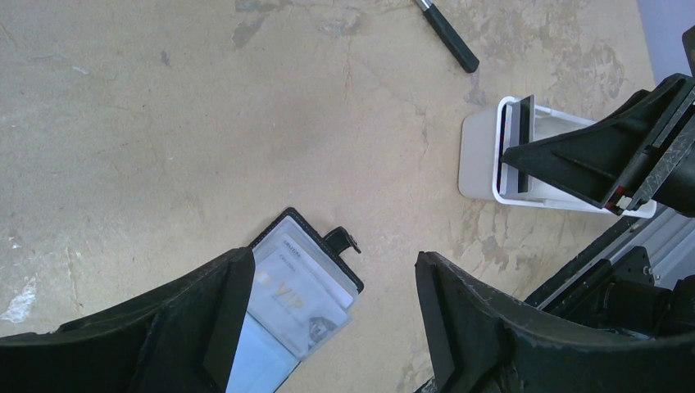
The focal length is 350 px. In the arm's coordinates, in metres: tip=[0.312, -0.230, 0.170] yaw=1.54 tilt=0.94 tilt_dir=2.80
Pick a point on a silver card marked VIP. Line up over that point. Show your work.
Silver card marked VIP: at (298, 299)
Where the gripper would land: (270, 234)
Error right in the picture ≈ 0.023 m
Error up in the picture ≈ -0.051 m
Picture right, in the arm's axes = (cos(yaw), sin(yaw)) = (cos(1.54), sin(1.54)) = (0.031, 1.000)
Picture up, in the arm's axes = (-sin(yaw), cos(yaw)) = (-1.000, 0.031)
Move = error right × picture right + error up × picture up = 0.023 × (0.031, 1.000) + (-0.051) × (-1.000, 0.031) = (0.052, 0.021) m
New position = tip + move = (0.312, -0.230) + (0.052, 0.021) = (0.364, -0.209) m
Length of the move = √(0.052² + 0.021²) = 0.056 m
Lined up before the move (within 0.02 m)? 0.056 ≥ 0.02, so no
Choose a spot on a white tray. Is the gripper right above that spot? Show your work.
White tray: at (479, 160)
Where the gripper would land: (270, 234)
Error right in the picture ≈ 0.199 m
Error up in the picture ≈ 0.069 m
Picture right, in the arm's axes = (cos(yaw), sin(yaw)) = (cos(1.54), sin(1.54)) = (0.031, 1.000)
Picture up, in the arm's axes = (-sin(yaw), cos(yaw)) = (-1.000, 0.031)
Move = error right × picture right + error up × picture up = 0.199 × (0.031, 1.000) + 0.069 × (-1.000, 0.031) = (-0.063, 0.201) m
New position = tip + move = (0.312, -0.230) + (-0.063, 0.201) = (0.249, -0.029) m
Length of the move = √((-0.063)² + 0.201²) = 0.211 m
Lined up (within 0.02 m)? 0.211 ≥ 0.02, so no
